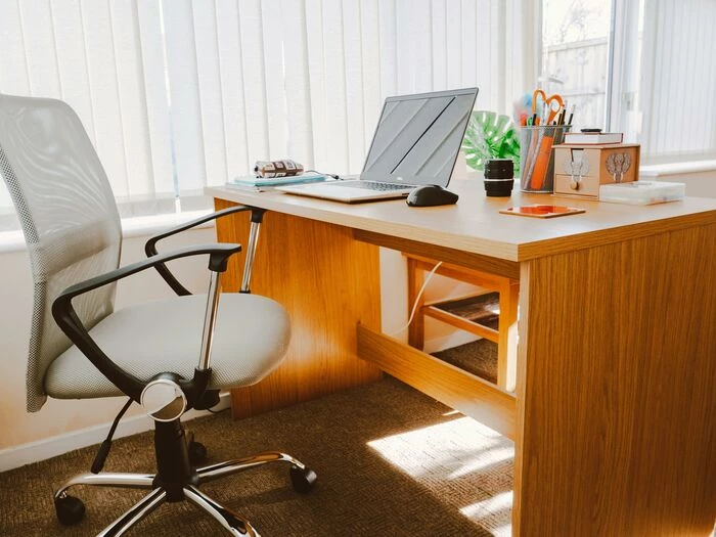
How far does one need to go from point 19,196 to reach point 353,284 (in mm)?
1303

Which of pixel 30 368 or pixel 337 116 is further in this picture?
pixel 337 116

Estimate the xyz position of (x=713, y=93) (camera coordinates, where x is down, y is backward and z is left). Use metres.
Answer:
(-1.01, -3.54, -2.06)

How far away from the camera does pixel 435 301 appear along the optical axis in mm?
2668

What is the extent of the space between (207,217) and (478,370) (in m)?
1.36

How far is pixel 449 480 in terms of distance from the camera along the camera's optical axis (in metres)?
1.70

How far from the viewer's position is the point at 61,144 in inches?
52.0

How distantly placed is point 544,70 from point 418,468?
6.49 feet

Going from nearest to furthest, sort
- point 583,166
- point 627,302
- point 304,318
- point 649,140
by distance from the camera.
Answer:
point 627,302 < point 583,166 < point 304,318 < point 649,140

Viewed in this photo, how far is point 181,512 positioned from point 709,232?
1.38 metres

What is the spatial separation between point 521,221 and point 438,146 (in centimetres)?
55

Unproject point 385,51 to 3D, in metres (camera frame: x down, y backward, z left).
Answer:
(-0.83, -2.33, -0.10)

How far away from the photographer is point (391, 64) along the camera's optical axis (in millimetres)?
2354

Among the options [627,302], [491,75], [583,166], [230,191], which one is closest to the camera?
[627,302]

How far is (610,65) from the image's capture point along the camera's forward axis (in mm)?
3234

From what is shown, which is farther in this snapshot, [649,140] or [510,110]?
[649,140]

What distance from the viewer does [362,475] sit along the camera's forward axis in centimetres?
173

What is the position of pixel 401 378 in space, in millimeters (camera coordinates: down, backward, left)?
(357, -1977, -141)

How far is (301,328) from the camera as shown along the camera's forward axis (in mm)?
2148

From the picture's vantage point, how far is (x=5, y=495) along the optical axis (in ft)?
5.58

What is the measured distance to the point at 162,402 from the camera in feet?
3.66

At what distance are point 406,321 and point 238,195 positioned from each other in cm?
112

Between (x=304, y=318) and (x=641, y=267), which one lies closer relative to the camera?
(x=641, y=267)
